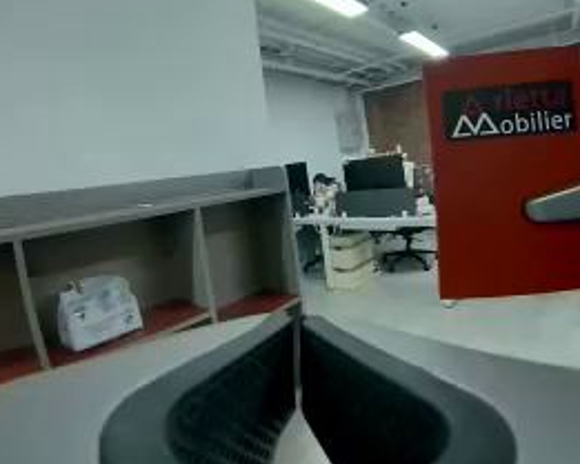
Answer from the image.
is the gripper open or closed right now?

the gripper looks closed, or very nearly, with its fingertips together.

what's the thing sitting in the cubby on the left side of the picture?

a white bag or package

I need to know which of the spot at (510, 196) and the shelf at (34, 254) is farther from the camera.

shelf

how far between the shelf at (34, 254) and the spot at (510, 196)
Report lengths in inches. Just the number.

28.6

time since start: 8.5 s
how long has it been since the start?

8.5 s

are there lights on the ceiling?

yes, there are

